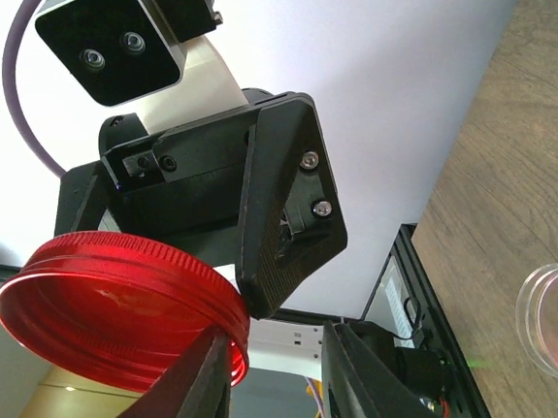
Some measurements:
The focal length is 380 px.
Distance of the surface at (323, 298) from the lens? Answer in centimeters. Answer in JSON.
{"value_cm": 89.7}
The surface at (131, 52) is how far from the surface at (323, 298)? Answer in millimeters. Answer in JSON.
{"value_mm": 818}
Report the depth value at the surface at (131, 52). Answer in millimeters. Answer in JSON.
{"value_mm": 141}
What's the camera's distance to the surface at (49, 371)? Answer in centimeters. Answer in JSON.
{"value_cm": 353.2}
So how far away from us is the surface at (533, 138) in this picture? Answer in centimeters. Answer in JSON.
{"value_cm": 42.4}
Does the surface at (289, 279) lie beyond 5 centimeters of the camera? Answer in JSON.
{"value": true}
